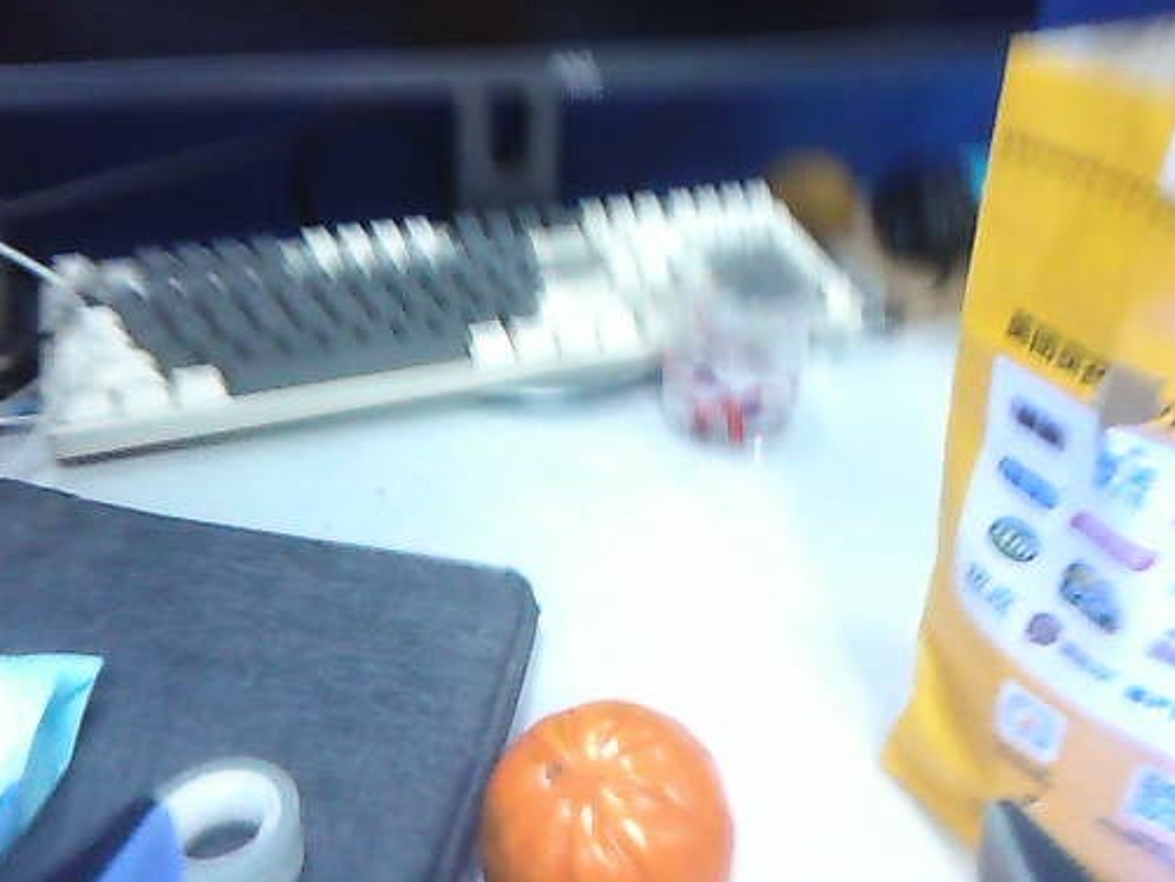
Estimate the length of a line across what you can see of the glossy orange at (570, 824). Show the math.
Real size ≈ 7.2 cm
Edges: (483, 824), (731, 824)
Size in pixels = 731 − 483 = 248 px
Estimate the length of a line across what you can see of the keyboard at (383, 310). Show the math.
Real size ≈ 43.8 cm
Edges: (43, 361), (818, 246)
Size in pixels = √((818 − 43)² + (361 − 246)²) = 783 px
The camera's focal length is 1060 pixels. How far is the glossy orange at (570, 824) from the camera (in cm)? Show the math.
Depth = focal length × real size ÷ size in pixels = 1060 × 7.2 ÷ 248 = 30.8 cm
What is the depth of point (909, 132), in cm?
83.0
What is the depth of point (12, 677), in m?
0.34
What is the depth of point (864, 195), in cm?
78.6
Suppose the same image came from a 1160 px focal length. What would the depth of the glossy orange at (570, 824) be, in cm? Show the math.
Depth = focal length × real size ÷ size in pixels = 1160 × 7.2 ÷ 248 = 33.7 cm
